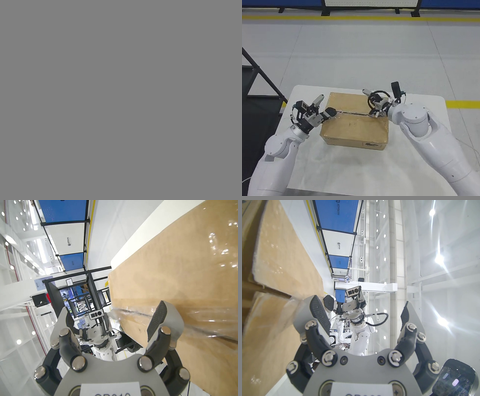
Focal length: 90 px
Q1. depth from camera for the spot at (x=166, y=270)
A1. The camera is separated from the spot at (x=166, y=270) by 10.8 cm.

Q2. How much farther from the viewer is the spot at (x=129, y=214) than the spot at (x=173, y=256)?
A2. Along the viewing axis, the spot at (x=129, y=214) lies beyond the spot at (x=173, y=256) by 97.6 cm.

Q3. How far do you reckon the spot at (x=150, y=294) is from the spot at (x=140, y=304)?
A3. Between the spot at (x=150, y=294) and the spot at (x=140, y=304), the distance is 3.5 cm.

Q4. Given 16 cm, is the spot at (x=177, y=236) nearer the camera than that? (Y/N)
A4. Y

